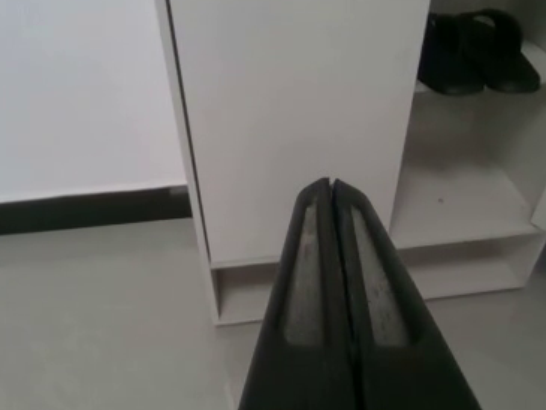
Judging by eye, point x=219, y=102 is 0.498 meters from the camera.
Of point x=78, y=178 and point x=364, y=96, the more remote from the camera is point x=78, y=178.
Measured in 3D, the distance from point x=78, y=178 to point x=219, y=102 is 0.498 meters.
Looking through the camera, point x=100, y=259 is about 0.897 meters away.
